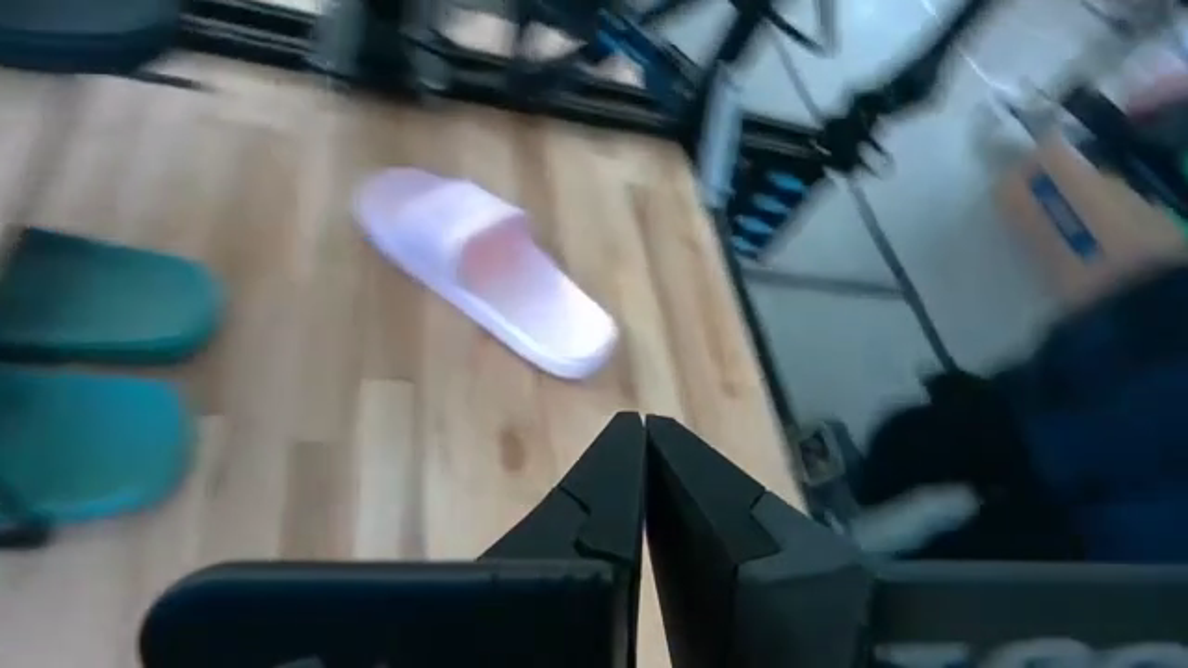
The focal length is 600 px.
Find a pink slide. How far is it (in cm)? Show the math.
Pixel: (442, 229)
Edge pixels: (375, 176), (612, 349)
Span in the image = √((612 - 375)² + (349 - 176)²) = 293 px
Physical span ≈ 26.0 cm
Depth = focal length × physical span / span in the image = 600 × 26.0 / 293 = 53.2 cm
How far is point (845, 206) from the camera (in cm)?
239.4
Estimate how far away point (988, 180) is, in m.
2.988
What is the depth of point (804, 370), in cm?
180.2
